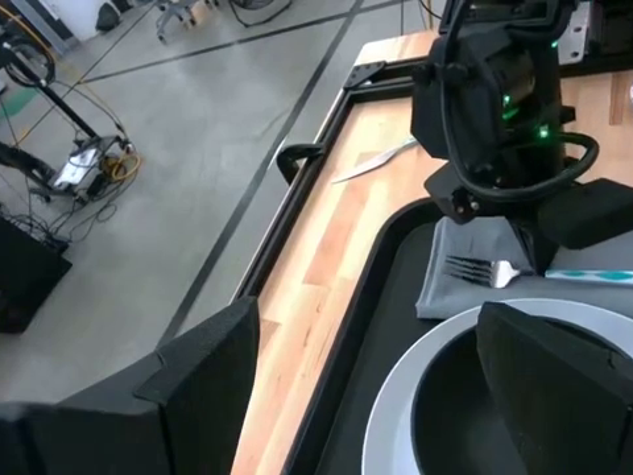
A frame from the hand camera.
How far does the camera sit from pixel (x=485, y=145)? about 28.1cm
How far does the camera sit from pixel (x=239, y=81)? about 314.7cm
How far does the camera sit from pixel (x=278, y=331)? about 49.0cm
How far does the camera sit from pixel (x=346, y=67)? about 255.6cm
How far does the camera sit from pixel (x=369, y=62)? about 78.2cm
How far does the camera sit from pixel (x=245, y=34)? about 367.1cm
